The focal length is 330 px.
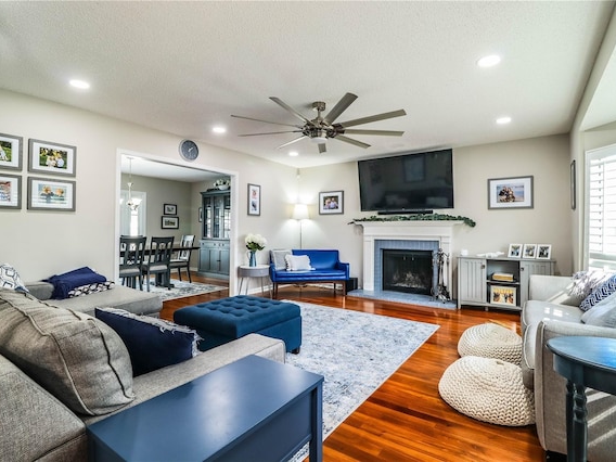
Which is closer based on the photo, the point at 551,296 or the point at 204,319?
the point at 204,319

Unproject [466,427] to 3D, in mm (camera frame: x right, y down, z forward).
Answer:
(955, 1183, 1964)

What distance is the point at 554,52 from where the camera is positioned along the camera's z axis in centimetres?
250

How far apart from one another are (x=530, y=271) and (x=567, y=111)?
6.78ft

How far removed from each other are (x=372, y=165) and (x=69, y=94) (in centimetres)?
450

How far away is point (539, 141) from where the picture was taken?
4777mm

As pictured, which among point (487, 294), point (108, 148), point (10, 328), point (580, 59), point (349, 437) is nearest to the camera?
point (10, 328)

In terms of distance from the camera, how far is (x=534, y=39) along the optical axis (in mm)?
2325

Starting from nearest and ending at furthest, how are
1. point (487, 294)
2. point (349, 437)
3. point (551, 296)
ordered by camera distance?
point (349, 437)
point (551, 296)
point (487, 294)

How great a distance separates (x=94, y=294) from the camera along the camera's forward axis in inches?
133

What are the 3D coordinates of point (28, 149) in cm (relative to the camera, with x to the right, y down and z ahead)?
(-289, -85, 337)

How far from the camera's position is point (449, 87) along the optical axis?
3.10 metres

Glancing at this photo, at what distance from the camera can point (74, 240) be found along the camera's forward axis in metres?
3.72

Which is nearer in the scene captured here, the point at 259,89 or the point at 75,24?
the point at 75,24

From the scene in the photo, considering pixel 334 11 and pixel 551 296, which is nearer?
pixel 334 11

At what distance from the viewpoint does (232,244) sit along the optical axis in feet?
18.6

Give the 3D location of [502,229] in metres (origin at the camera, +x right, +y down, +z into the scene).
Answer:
(3.02, -0.03, 5.07)

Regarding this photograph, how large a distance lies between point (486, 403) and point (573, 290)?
1.85 metres

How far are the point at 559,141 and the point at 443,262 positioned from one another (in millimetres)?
2362

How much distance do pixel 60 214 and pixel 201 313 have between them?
2.19 meters

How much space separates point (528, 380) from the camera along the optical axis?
2.04 meters

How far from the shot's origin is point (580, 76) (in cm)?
287

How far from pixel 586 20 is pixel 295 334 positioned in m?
3.16
